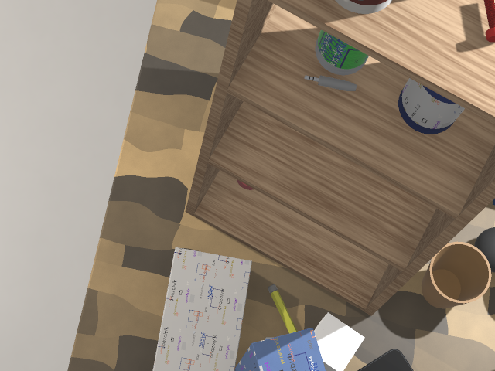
The distance separating the cup near (456, 276) and the cube near (336, 342) is roughly 20 cm.
Along the camera's viewing axis, the cube near (336, 342) is 147 cm out.
In camera coordinates, the cup near (456, 276) has a depth of 156 cm.
From where the picture was taken, the plug near (333, 83) is about 115 cm away.
The distance from the pencil near (281, 308) to point (322, 58) is 45 cm.
Going straight from point (448, 340) to the plug near (333, 83) covers 51 cm.
Point (285, 345) sits 131 cm from the camera.
